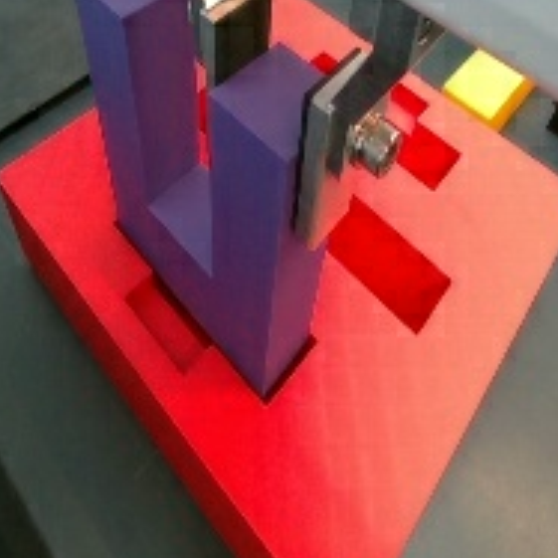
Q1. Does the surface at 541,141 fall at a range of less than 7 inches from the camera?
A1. nope

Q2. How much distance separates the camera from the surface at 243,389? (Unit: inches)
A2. 7.6 inches

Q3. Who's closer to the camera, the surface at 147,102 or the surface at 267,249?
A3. the surface at 267,249

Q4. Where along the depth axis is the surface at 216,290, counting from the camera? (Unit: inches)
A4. 7.2 inches

